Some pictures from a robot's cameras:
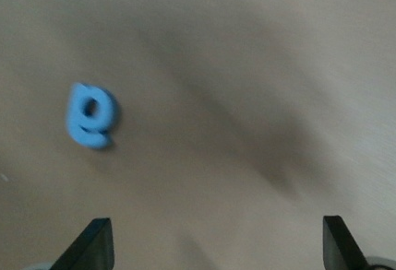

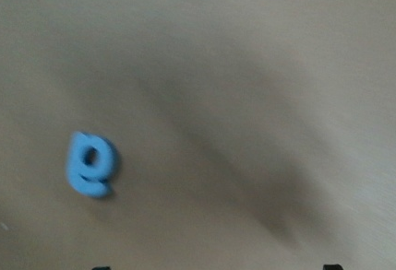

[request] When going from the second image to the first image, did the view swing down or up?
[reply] down
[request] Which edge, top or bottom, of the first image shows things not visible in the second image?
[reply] bottom
